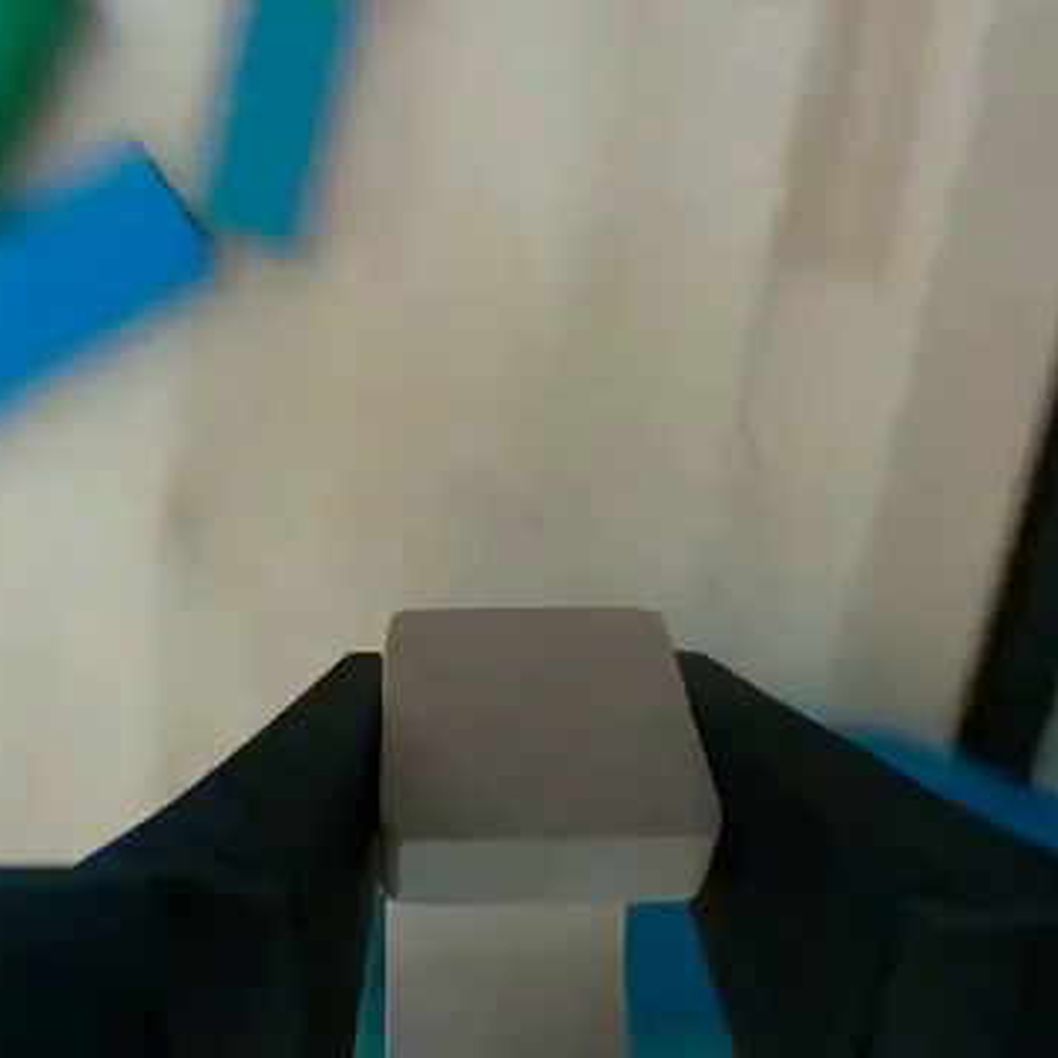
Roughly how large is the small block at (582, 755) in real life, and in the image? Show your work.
Physical size ≈ 2.9 cm
Opposite edges: (384, 759), (701, 753)
Size in the image = √((701 - 384)² + (759 - 753)²) = 317 px
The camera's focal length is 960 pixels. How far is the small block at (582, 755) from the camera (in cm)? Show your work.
Depth = focal length · physical size / size in the image = 960 · 2.9 / 317 = 8.8 cm
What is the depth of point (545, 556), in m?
0.25
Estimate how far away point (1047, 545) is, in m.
0.27
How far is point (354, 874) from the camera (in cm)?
7.9
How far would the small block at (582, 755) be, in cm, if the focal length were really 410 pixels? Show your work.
Depth = focal length · physical size / size in the image = 410 · 2.9 / 317 = 3.8 cm
